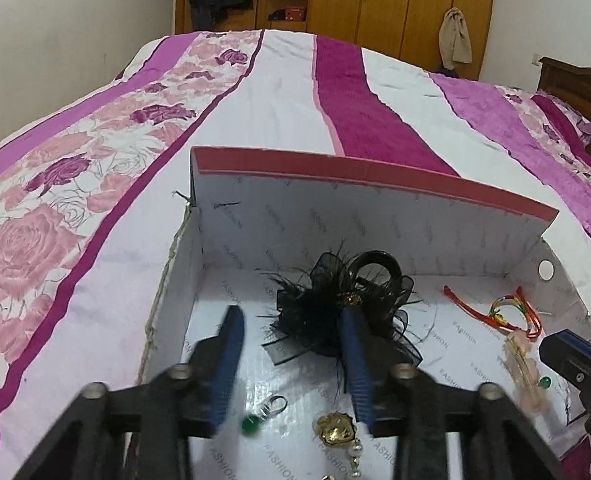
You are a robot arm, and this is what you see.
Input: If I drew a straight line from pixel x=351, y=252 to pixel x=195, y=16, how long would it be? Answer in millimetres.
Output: 3128
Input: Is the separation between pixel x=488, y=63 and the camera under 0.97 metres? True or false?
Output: false
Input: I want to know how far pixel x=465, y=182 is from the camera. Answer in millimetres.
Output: 162
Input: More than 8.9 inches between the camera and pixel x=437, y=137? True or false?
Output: true
